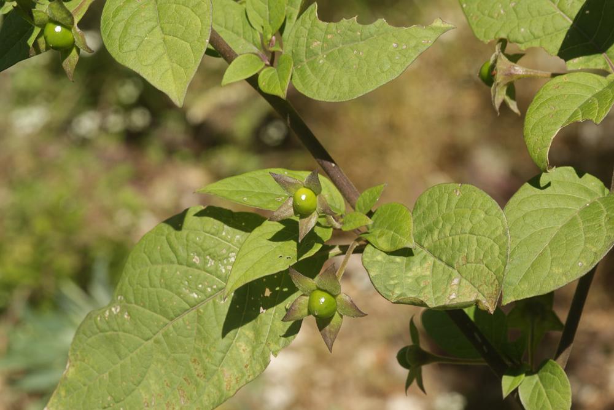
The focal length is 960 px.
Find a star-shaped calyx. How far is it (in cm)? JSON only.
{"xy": [322, 303], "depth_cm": 33.9}
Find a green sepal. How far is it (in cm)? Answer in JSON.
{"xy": [330, 329], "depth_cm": 34.4}
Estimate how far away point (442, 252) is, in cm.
34.6
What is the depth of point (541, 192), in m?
0.359
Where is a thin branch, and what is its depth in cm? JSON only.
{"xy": [354, 195], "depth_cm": 38.0}
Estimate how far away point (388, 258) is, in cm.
34.9
